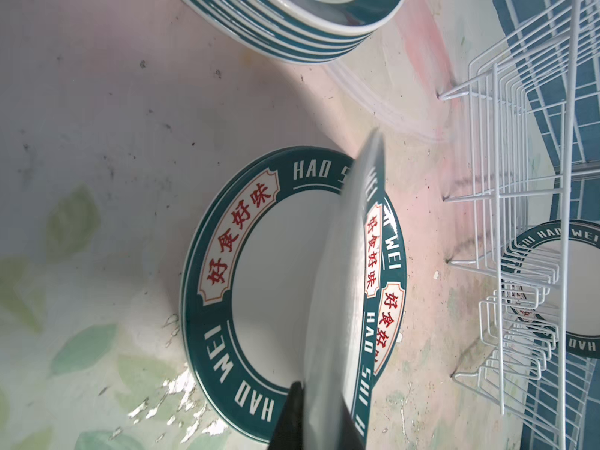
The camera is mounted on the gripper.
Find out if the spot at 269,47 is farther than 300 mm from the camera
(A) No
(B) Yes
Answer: (A)
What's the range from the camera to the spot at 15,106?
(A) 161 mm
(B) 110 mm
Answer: (B)
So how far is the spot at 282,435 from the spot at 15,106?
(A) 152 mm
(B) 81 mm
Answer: (A)
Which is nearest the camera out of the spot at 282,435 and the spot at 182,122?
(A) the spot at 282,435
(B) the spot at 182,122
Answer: (A)
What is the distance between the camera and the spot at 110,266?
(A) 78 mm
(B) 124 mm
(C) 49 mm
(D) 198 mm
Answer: (B)
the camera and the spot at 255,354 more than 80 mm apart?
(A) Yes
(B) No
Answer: (A)
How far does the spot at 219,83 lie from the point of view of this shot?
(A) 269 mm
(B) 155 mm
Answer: (B)
